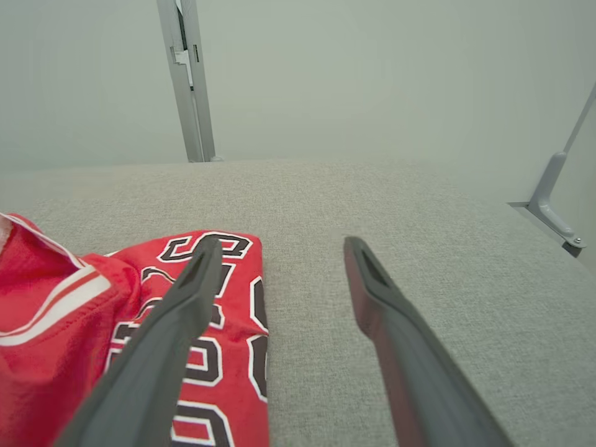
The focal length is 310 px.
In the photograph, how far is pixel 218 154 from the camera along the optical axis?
2.580ft

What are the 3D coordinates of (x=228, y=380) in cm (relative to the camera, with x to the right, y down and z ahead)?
(-3.7, 8.3, 15.6)

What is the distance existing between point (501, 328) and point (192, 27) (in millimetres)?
729

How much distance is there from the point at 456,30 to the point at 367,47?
197 mm

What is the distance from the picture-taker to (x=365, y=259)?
95mm

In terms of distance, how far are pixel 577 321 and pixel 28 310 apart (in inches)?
15.43

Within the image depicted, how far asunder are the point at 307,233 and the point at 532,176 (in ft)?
3.06

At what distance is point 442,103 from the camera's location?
2.547 ft

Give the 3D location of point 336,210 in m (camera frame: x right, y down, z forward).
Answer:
(0.041, -0.015, 0.338)

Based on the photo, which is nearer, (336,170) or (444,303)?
(444,303)

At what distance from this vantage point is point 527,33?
0.70 m

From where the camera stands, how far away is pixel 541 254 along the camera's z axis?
308 mm

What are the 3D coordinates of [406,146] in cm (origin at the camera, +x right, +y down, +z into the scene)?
(28.6, -20.5, 83.1)

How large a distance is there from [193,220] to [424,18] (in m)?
0.68

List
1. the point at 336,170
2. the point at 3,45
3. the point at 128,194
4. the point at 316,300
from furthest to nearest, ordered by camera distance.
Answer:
the point at 3,45
the point at 336,170
the point at 128,194
the point at 316,300

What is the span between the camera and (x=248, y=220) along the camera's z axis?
31.2 cm

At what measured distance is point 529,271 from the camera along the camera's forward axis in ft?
0.92

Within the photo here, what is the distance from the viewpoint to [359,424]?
0.17 m

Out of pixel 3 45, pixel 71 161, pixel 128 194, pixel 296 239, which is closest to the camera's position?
pixel 296 239

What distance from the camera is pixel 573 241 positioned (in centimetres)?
86.0

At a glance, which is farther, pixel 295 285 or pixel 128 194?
pixel 128 194

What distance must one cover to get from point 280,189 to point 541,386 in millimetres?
286
